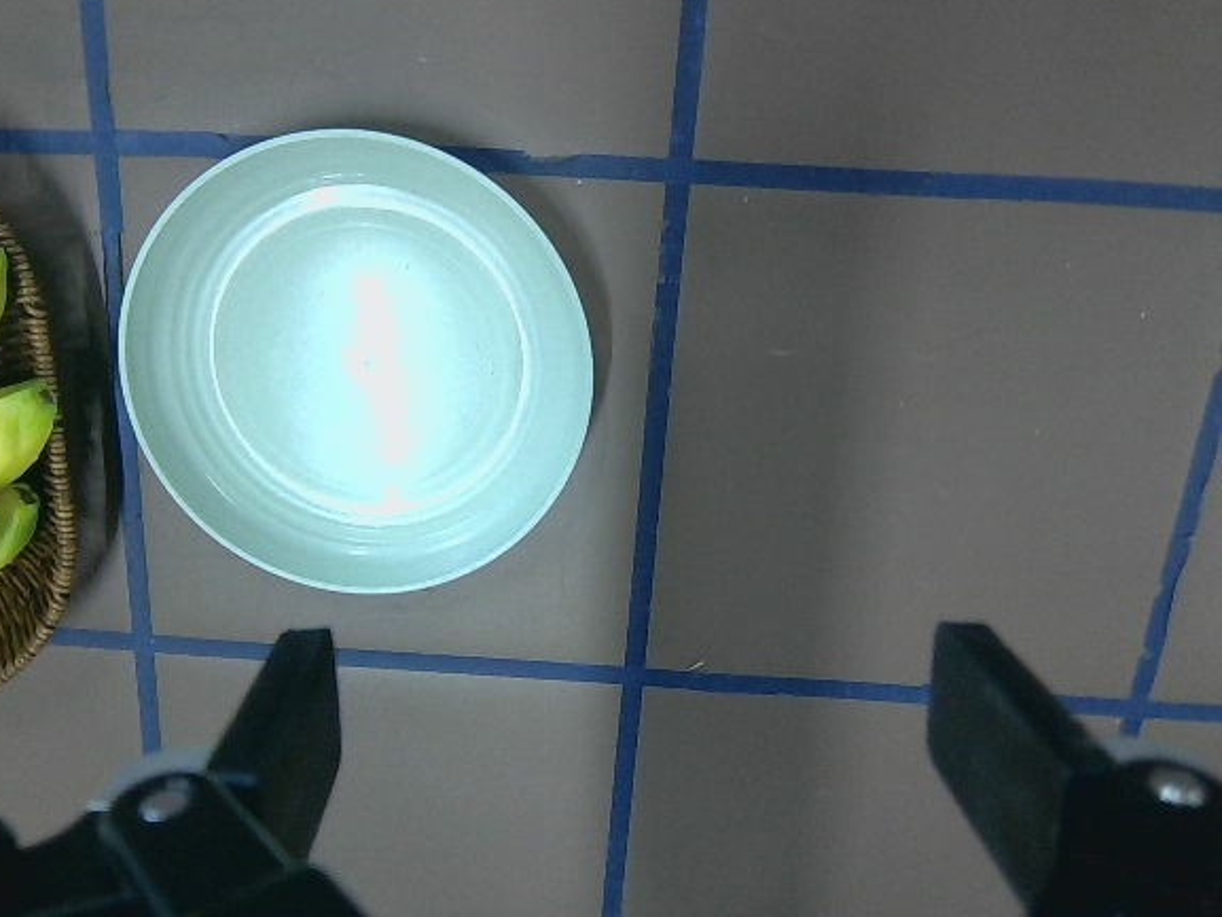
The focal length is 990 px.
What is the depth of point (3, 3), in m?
0.39
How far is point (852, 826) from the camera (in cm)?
49.5
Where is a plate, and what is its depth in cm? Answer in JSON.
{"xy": [358, 346], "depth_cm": 42.2}
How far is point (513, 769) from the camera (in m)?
0.49
